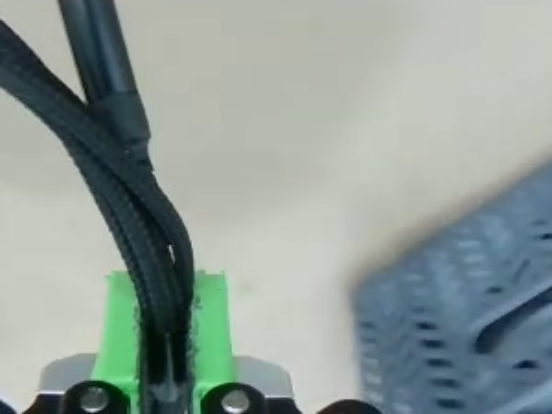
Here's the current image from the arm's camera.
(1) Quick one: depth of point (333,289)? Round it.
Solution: 37 centimetres
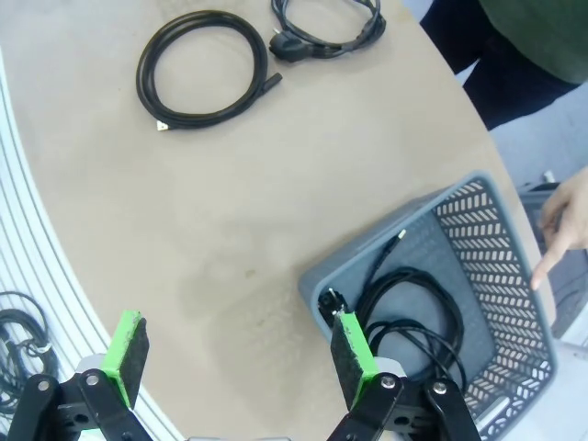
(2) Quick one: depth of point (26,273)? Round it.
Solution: 45 centimetres
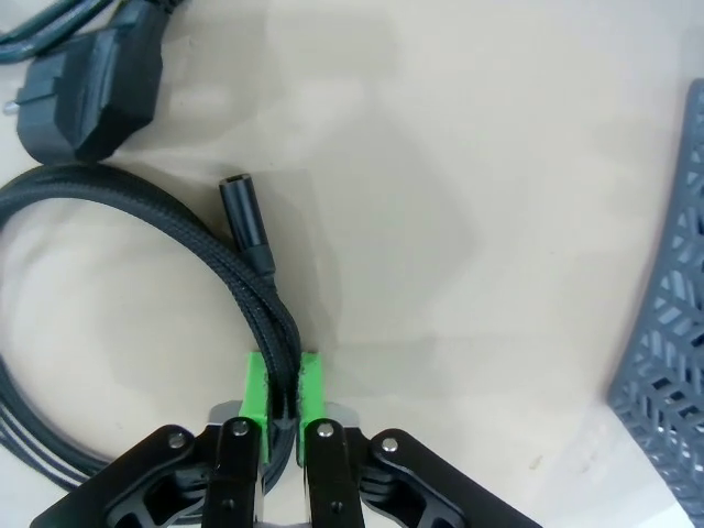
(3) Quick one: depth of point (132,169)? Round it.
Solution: 12 centimetres
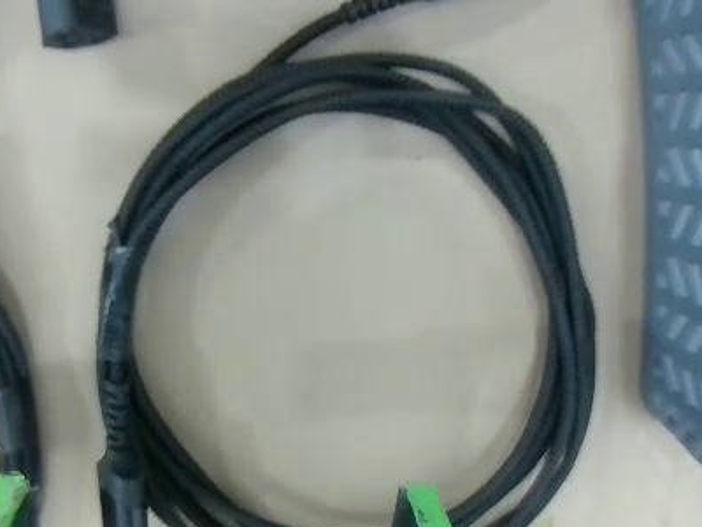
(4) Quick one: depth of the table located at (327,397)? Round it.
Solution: 19 centimetres
